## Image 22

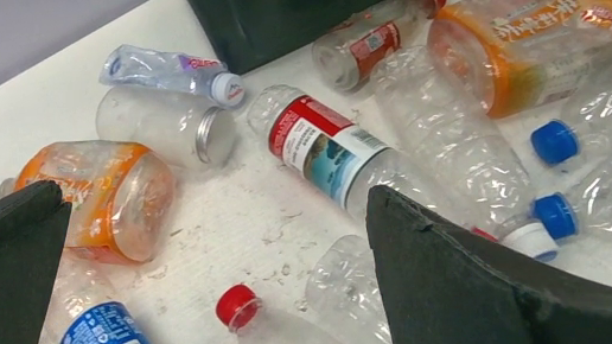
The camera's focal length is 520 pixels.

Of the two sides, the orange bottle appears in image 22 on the right.
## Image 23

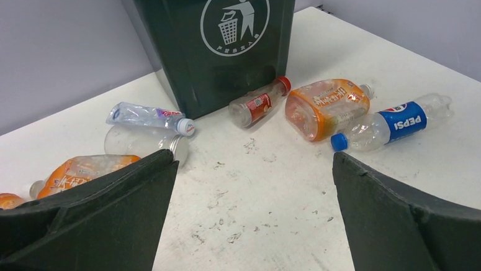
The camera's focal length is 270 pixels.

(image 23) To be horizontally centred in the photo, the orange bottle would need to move right.
